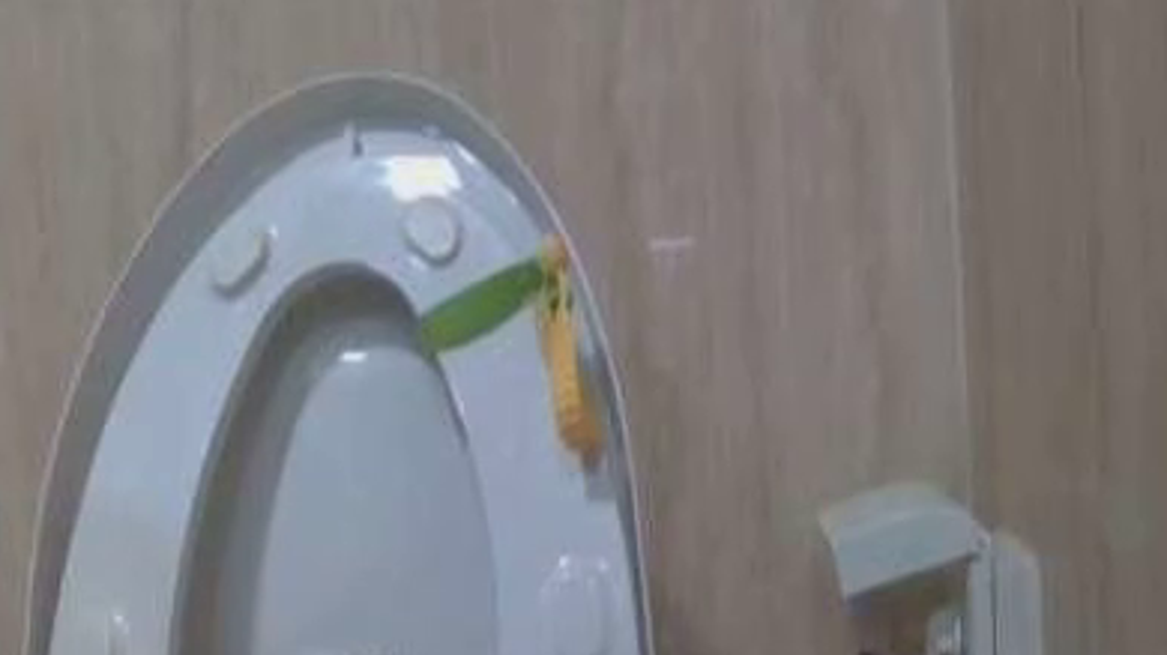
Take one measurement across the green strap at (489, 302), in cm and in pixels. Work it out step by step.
Real size ≈ 8.2 cm
Edge pixels: (425, 341), (543, 271)
Size in pixels = √((543 − 425)² + (341 − 271)²) = 137 px
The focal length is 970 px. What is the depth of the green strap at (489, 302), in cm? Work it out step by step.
Distance from the camera = focal length × real size / size in pixels = 970 × 8.2 / 137 = 58.1 cm
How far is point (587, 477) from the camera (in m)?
0.561
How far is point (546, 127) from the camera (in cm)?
90.6
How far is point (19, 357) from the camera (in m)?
0.930
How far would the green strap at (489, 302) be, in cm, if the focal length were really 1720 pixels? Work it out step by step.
Distance from the camera = focal length × real size / size in pixels = 1720 × 8.2 / 137 = 102.9 cm
